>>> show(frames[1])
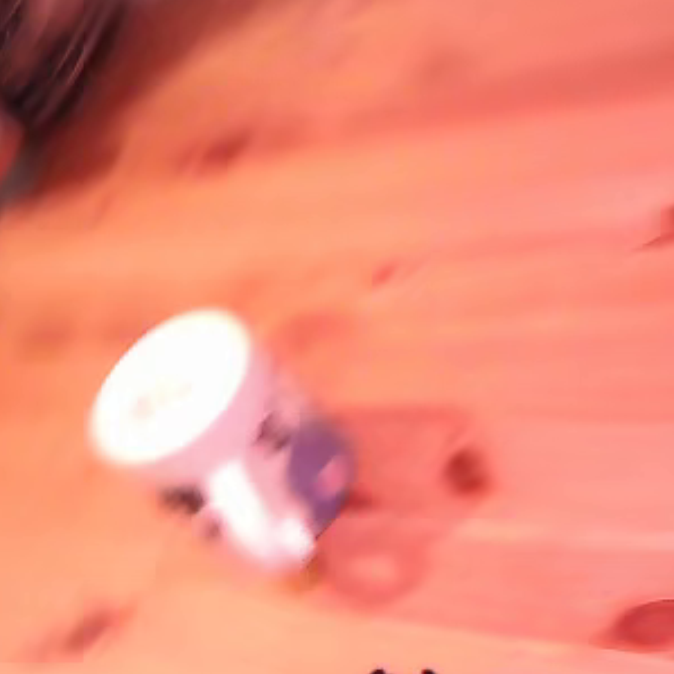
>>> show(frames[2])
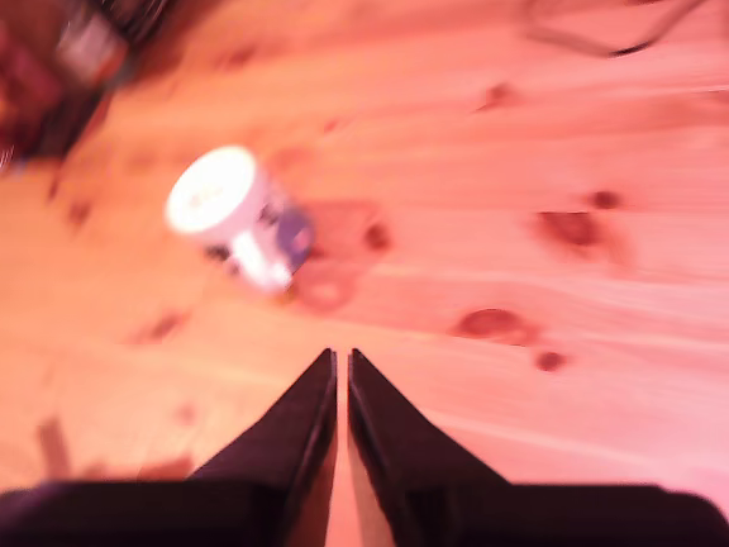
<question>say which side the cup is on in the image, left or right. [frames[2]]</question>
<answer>left</answer>
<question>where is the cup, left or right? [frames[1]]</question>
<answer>left</answer>
